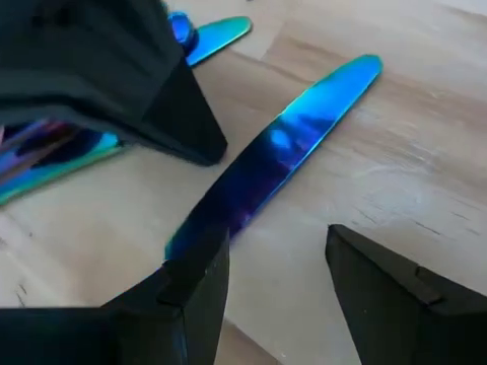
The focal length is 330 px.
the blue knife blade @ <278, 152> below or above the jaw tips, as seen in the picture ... Above.
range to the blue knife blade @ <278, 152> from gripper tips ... 0.03 meters.
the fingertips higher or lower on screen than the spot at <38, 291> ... Higher.
